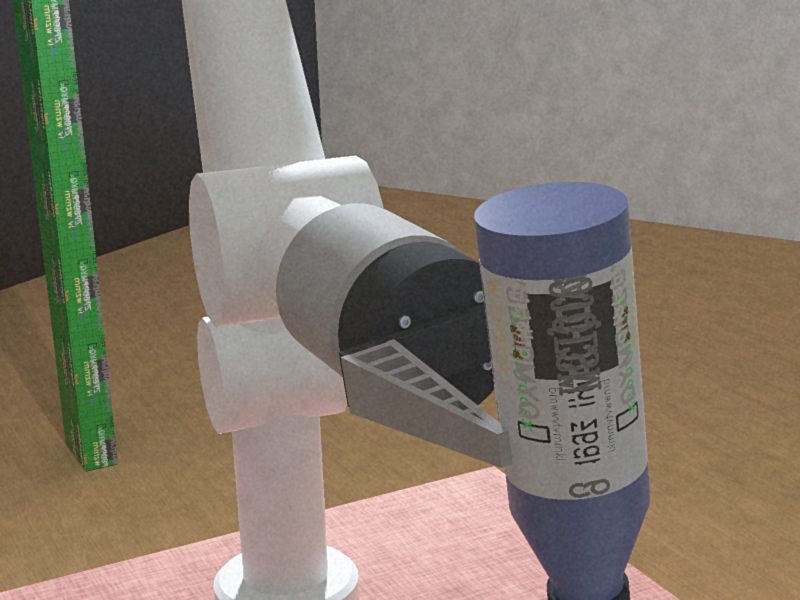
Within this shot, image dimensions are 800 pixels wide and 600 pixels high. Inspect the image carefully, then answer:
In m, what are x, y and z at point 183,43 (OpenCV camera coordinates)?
(-0.681, -0.807, 4.412)

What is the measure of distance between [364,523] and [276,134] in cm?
47.2

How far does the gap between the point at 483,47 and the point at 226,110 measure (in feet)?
12.930

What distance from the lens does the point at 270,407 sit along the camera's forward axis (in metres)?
0.880

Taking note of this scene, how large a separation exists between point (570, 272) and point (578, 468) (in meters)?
0.070

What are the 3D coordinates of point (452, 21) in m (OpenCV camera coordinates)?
(0.173, -0.918, 4.623)

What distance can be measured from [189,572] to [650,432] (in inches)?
77.24

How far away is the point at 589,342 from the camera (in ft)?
1.464

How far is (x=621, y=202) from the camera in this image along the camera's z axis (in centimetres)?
44.9

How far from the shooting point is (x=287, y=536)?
91.8 cm

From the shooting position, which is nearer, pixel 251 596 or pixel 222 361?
pixel 222 361

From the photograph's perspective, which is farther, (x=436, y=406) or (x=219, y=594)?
(x=219, y=594)

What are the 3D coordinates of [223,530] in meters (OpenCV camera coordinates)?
(-0.319, 0.416, 2.531)

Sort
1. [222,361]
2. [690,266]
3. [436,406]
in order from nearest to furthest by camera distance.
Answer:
[436,406] < [222,361] < [690,266]

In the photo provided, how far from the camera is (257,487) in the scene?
2.981 ft

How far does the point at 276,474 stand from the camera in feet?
2.963

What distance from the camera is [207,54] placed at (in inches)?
30.06

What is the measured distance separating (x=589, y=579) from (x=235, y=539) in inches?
24.73

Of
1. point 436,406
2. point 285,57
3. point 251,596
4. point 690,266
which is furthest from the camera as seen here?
point 690,266

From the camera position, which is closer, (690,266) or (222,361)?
(222,361)

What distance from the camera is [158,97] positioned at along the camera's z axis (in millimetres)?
4357

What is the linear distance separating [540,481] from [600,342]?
0.055m

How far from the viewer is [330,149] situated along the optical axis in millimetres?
5066
